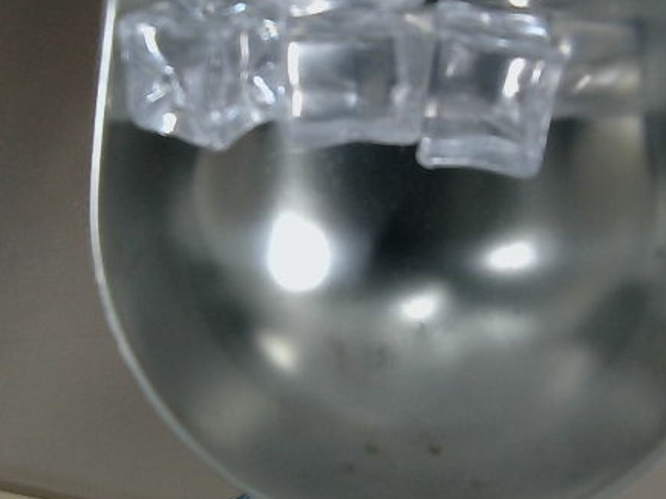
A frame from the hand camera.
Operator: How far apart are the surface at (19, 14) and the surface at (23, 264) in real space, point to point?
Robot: 13.2 centimetres
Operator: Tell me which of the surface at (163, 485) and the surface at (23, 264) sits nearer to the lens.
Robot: The nearer one is the surface at (23, 264).
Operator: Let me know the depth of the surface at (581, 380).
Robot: Maybe 16.8 centimetres.
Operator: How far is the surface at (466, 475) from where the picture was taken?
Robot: Close to 14.8 centimetres.
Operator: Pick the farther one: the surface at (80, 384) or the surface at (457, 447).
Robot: The surface at (80, 384).
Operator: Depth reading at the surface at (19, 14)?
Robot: The surface at (19, 14) sits about 26.3 centimetres away.
